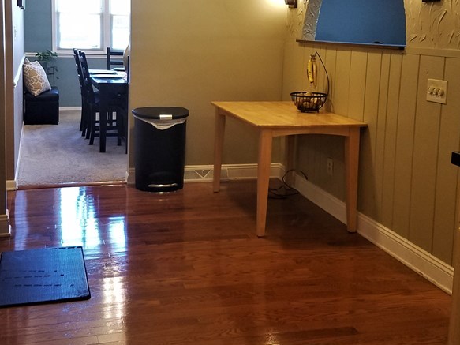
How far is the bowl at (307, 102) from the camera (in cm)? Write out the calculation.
Edge pixels: (290, 96), (328, 97)
Actual size ≈ 28.3 cm
Size in the image = √((328 − 290)² + (97 − 96)²) = 38 px
Focal length ≈ 610 px
Distance from the camera = focal length × actual size ÷ size in the image = 610 × 28.3 ÷ 38 = 454.3 cm
